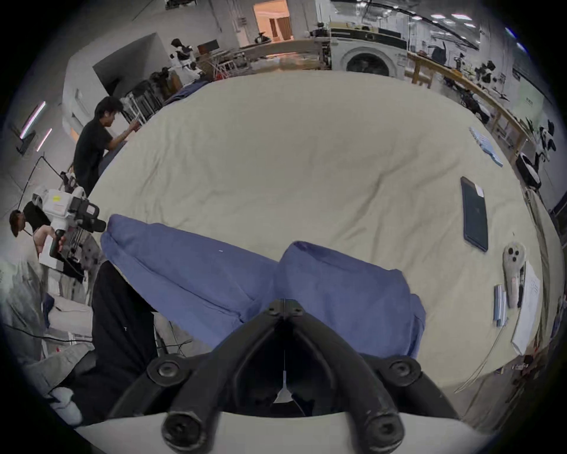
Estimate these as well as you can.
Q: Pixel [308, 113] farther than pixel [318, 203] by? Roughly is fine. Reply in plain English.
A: It's 12 centimetres farther away.
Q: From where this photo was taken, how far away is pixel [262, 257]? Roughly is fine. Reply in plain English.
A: It's about 23 centimetres away.
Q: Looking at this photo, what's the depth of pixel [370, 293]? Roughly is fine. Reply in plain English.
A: About 18 centimetres from the camera.
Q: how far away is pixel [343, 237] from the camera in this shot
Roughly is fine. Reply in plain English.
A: Pixel [343, 237] sits about 23 centimetres away.
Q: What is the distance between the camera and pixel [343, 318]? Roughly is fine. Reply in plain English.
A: I'd estimate 17 centimetres.
